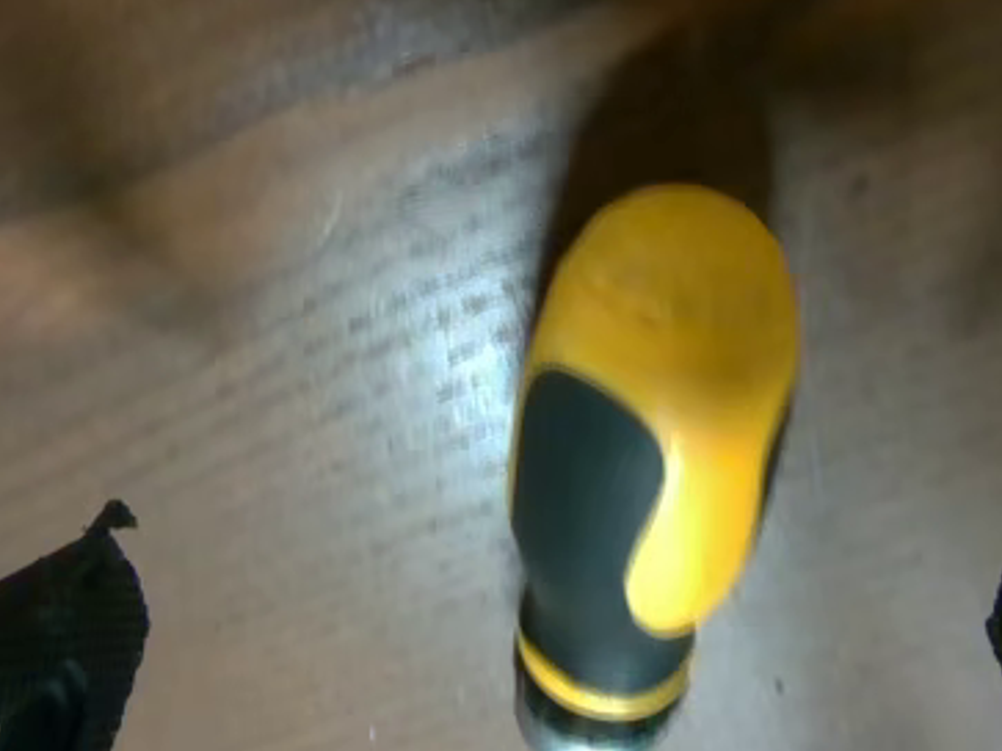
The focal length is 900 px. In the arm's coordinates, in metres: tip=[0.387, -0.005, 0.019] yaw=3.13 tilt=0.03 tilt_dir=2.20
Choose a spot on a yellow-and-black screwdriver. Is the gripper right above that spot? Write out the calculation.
Yellow-and-black screwdriver: at (658, 382)
Spot straight below the gripper: (558, 586)
Gap right in the image ~ 0.010 m
Gap up in the image ~ 0.027 m
Image right, in the arm's axes = (cos(yaw), sin(yaw)) = (cos(3.13), sin(3.13)) = (-1.000, 0.012)
Image up, in the arm's axes = (-sin(yaw), cos(yaw)) = (-0.012, -1.000)
Move = gap right * image right + gap up * image up = 0.010 * (-1.000, 0.012) + 0.027 * (-0.012, -1.000) = (-0.010, -0.027) m
Goal = tip + move = (0.387, -0.005) + (-0.010, -0.027) = (0.377, -0.032) m
Length of the move = sqrt((-0.010)**2 + (-0.027)**2) = 0.029 m
Lined up (within 0.02 m)? 0.029 >= 0.02, so no
